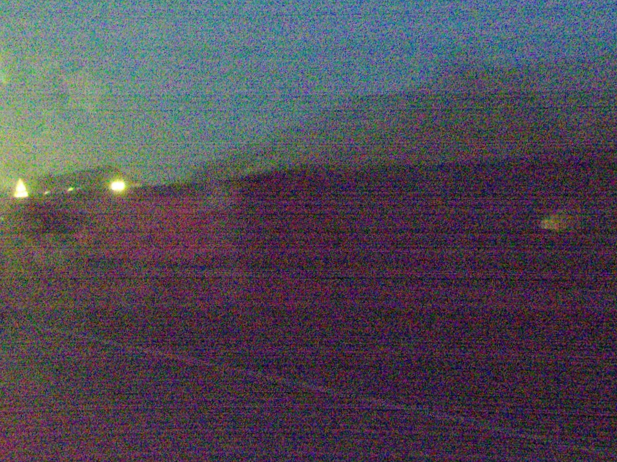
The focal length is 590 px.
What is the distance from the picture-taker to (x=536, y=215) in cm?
638

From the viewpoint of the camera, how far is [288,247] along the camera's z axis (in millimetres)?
8350

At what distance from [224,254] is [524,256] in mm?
4454

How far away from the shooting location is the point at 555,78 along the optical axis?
6.05 m

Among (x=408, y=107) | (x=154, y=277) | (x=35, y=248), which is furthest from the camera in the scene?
(x=408, y=107)

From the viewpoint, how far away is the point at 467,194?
6845 mm

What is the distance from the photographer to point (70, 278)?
991cm

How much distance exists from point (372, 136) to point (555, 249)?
4207 mm

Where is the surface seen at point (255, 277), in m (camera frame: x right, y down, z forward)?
(-0.77, 0.65, 8.32)

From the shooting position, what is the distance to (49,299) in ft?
36.0

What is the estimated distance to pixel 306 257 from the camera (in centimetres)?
820

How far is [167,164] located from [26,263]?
3.68 m

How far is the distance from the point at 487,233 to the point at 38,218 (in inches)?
394

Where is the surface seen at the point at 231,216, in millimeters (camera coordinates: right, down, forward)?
(-1193, -216, 8983)

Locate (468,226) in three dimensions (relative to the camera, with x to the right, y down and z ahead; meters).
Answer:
(1.81, -0.05, 6.86)

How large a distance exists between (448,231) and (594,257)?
4.97 feet

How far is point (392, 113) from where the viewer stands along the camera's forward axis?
35.0 metres

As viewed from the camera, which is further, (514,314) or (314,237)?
(314,237)

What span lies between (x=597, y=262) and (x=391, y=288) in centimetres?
201

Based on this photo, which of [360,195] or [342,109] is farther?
[342,109]

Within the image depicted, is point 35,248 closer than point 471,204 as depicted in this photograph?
No

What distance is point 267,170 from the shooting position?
8.60 metres

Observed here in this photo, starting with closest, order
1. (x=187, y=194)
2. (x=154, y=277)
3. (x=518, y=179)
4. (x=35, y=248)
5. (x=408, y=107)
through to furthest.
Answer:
1. (x=518, y=179)
2. (x=154, y=277)
3. (x=187, y=194)
4. (x=35, y=248)
5. (x=408, y=107)
